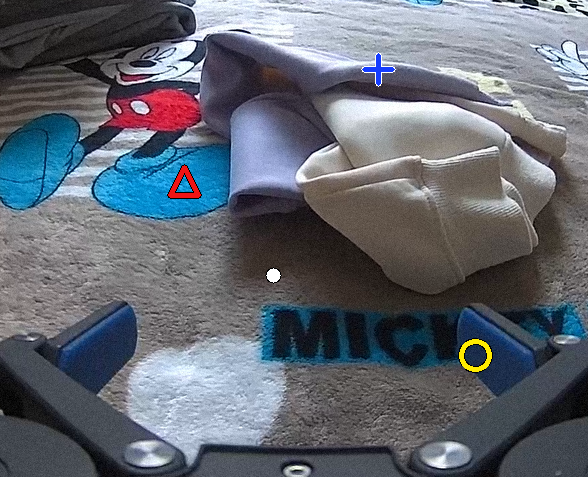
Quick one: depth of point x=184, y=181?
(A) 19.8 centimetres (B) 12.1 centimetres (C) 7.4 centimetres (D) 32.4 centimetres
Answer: D
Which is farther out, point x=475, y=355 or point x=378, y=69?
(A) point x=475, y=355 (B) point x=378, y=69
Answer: B
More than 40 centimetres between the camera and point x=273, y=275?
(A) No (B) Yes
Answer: A
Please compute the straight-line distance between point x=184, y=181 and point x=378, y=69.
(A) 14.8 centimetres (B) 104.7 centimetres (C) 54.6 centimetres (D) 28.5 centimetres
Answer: A
